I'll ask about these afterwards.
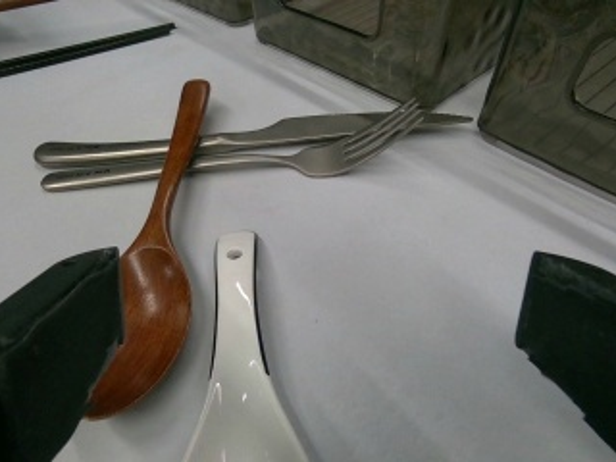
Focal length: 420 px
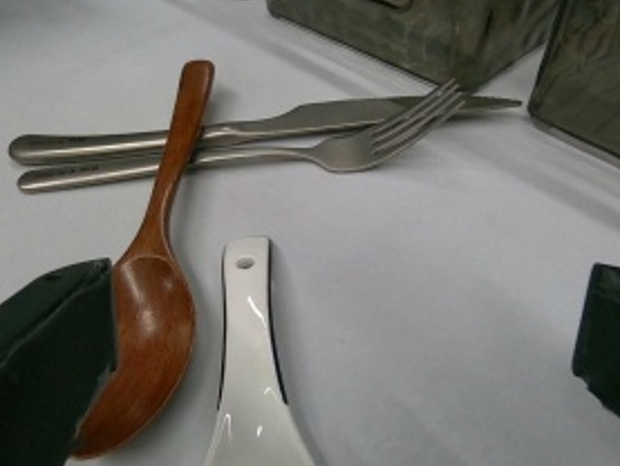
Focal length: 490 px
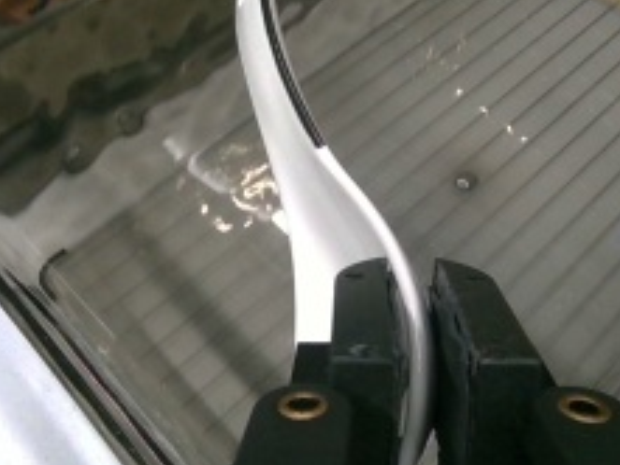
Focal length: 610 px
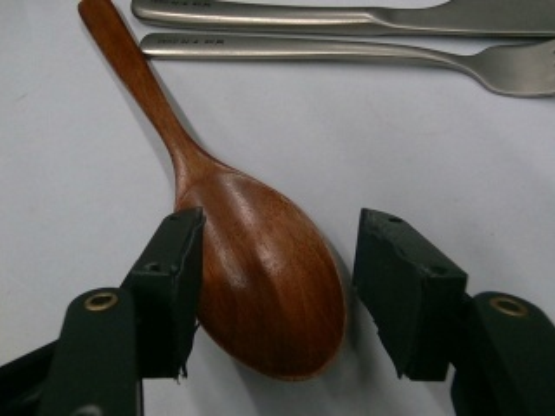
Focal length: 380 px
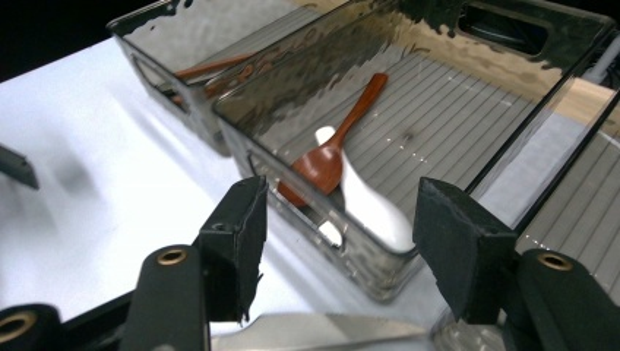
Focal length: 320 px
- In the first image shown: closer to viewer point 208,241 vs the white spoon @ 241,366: the white spoon @ 241,366
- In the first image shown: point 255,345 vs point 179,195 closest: point 255,345
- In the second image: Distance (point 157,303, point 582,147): 17.2 centimetres
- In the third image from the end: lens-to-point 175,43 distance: 20.9 centimetres
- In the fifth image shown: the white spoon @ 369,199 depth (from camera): 22.8 centimetres
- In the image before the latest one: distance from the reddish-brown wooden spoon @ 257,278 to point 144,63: 11.0 centimetres
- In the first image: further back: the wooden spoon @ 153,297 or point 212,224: point 212,224
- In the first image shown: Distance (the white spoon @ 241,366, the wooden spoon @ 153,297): 4.1 centimetres
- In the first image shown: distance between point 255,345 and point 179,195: 9.5 centimetres
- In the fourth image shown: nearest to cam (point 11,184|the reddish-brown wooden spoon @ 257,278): the reddish-brown wooden spoon @ 257,278
